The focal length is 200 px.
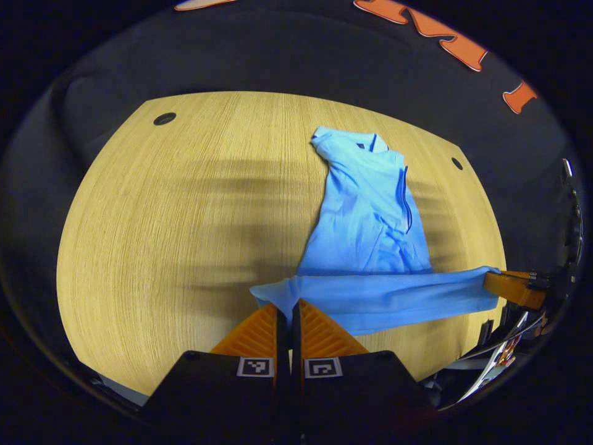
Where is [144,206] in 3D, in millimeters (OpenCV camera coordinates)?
(-221, -28, 225)

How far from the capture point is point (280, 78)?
36.4cm

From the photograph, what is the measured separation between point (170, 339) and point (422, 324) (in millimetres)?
349

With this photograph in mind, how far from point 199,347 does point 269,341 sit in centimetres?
15.4

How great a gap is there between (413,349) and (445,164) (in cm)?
50.8

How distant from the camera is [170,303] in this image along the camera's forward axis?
179 mm

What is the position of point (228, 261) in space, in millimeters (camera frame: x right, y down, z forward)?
(-78, 51, 215)

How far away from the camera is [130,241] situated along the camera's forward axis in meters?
0.199

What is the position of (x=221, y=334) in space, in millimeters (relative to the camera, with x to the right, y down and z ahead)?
(-83, 141, 176)

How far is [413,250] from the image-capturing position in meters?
0.257

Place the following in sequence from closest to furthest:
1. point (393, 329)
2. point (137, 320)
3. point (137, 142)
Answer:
point (137, 320) → point (393, 329) → point (137, 142)

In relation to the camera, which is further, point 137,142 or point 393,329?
point 137,142

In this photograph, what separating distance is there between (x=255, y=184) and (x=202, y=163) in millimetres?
100

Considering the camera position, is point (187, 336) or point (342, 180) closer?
point (187, 336)

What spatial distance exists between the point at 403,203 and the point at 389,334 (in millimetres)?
229

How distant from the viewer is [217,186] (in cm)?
25.9

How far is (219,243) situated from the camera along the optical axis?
0.222m

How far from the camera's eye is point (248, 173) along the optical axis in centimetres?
27.7

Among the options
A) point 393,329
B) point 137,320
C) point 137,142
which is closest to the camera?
point 137,320

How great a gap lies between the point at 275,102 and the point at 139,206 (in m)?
0.371

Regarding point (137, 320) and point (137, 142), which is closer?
point (137, 320)

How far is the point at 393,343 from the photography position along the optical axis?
0.656 ft

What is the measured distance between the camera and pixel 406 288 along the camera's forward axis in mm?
215
